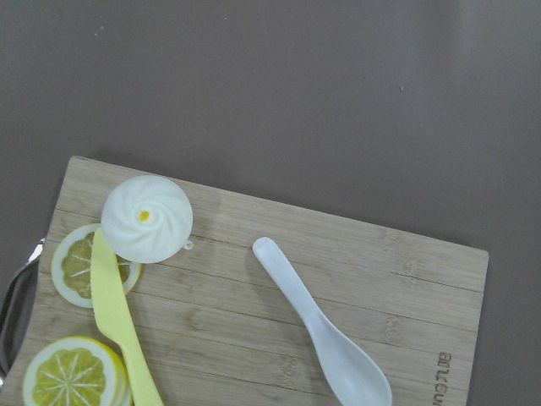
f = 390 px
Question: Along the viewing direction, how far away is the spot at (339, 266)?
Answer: Roughly 11.8 inches.

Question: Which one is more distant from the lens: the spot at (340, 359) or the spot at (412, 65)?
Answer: The spot at (412, 65).

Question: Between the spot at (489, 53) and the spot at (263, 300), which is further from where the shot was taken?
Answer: The spot at (489, 53).

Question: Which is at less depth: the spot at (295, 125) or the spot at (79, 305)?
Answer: The spot at (79, 305).

